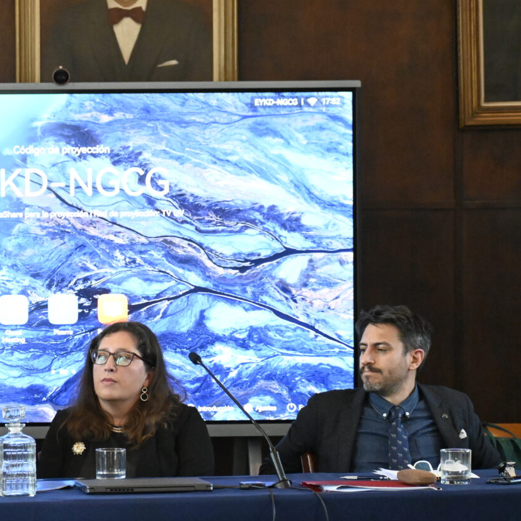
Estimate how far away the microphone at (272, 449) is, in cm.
790.0
